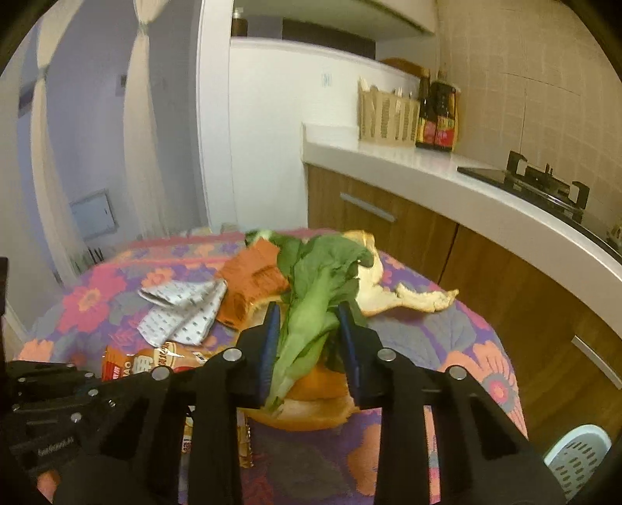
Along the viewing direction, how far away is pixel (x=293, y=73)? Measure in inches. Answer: Its depth is about 17.0 inches.
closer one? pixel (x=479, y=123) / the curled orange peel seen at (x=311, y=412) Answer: It's the curled orange peel seen at (x=311, y=412).
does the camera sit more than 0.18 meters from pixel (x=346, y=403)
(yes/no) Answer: no
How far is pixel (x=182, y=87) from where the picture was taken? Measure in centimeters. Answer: Looks like 55.4 centimeters.
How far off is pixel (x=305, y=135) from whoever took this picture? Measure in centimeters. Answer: 51.9 centimeters or so.
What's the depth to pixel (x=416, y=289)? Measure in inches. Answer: Somewhere near 9.5 inches.
